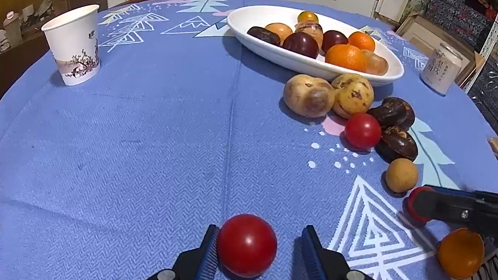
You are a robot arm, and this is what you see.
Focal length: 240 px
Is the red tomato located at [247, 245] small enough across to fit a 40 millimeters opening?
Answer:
Yes.
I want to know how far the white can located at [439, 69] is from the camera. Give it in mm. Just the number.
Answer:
305
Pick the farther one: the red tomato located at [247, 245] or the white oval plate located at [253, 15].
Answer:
white oval plate
